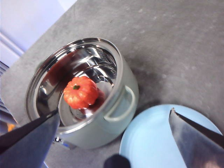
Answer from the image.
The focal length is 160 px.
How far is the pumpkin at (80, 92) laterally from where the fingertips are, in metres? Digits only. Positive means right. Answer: -0.075
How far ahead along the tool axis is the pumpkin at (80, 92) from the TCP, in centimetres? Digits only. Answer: 20.4
